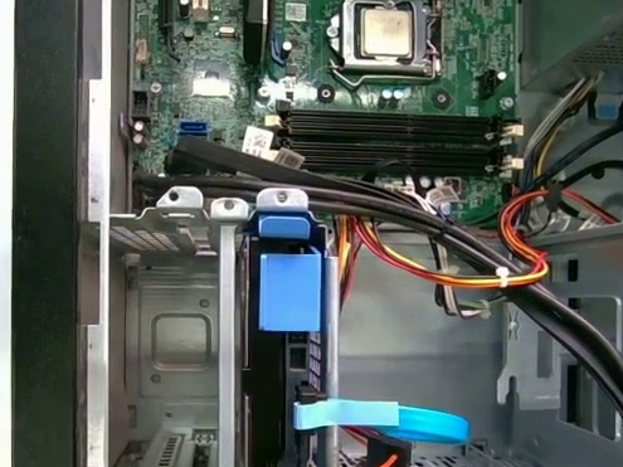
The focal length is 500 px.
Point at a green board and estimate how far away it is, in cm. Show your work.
Position in the image: (209, 87)
Endpoints: (135, 79), (514, 79)
Size in the image = 514 - 135 = 379 px
True size ≈ 24.5 cm
Distance = focal length * true size / size in the image = 500 * 24.5 / 379 = 32.3 cm
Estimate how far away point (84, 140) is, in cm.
15.3
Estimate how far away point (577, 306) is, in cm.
26.9
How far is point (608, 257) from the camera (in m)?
0.245
